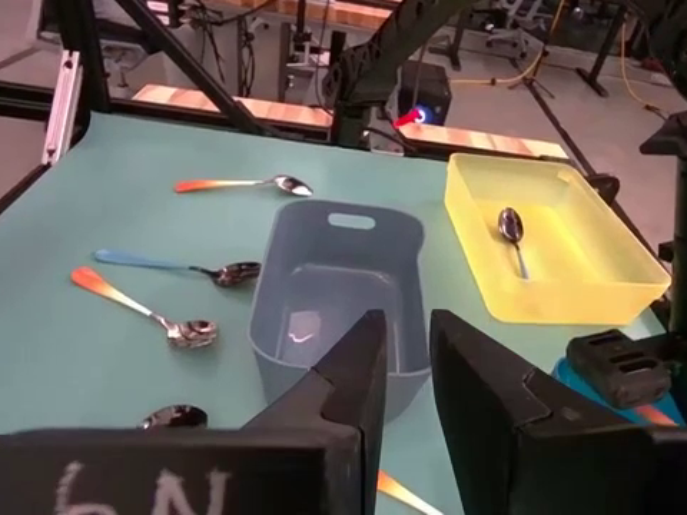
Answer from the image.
Which is more close to camera, the point at x=258, y=406 or the point at x=136, y=221?
Answer: The point at x=258, y=406.
Which is more close to camera, the point at x=168, y=401 or the point at x=298, y=213?
Answer: The point at x=168, y=401.
Which is more close to camera, the point at x=369, y=95 or the point at x=92, y=241?
Answer: The point at x=92, y=241.
